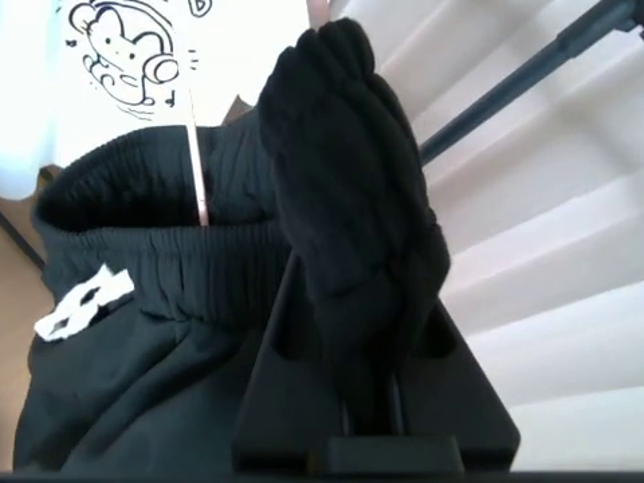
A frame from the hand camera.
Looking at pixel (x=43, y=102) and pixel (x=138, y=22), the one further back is pixel (x=43, y=102).
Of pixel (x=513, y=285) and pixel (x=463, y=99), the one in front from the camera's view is pixel (x=463, y=99).
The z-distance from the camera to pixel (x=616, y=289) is 669 millimeters.
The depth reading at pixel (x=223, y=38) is 597 millimeters.
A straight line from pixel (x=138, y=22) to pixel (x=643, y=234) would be 748 millimeters long.
